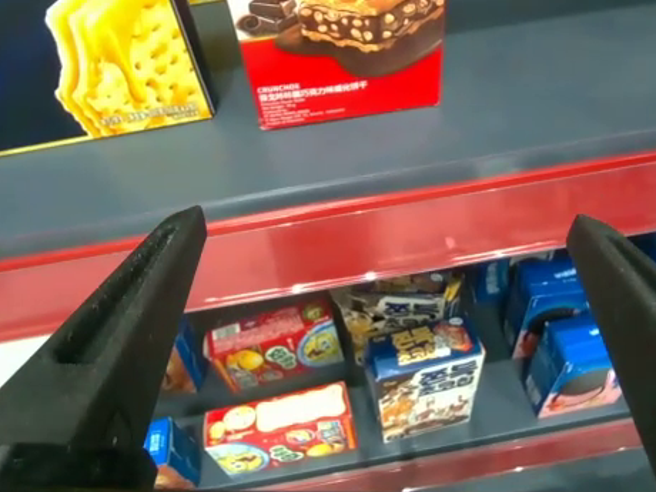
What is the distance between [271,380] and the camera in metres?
0.56

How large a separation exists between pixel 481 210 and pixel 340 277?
6.8 centimetres

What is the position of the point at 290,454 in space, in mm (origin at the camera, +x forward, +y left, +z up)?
(479, 38, -214)

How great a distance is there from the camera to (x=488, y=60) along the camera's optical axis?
0.866 ft

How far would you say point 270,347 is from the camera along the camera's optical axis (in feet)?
1.70

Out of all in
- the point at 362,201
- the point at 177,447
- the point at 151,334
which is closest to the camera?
the point at 151,334

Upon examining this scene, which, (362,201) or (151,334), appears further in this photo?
(362,201)

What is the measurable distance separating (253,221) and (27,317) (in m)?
0.11

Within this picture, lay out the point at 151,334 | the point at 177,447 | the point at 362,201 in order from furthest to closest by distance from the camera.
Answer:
the point at 177,447
the point at 362,201
the point at 151,334

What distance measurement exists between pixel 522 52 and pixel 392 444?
0.40m

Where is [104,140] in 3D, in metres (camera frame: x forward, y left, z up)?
(0.251, 0.116, 0.055)

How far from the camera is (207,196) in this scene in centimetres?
21.3

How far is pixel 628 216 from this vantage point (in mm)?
206

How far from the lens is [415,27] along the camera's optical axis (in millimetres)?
209

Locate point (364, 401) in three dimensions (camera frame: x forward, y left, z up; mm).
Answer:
(521, -41, -174)

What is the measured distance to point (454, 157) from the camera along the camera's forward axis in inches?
8.38

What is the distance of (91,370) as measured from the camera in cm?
7.8

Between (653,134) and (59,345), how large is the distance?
24.9 centimetres

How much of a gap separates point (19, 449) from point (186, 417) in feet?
1.69

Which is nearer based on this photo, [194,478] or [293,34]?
[293,34]

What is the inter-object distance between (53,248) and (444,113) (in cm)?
19.2

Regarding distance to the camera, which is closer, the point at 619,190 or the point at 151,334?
the point at 151,334

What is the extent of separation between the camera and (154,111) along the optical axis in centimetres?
24.5
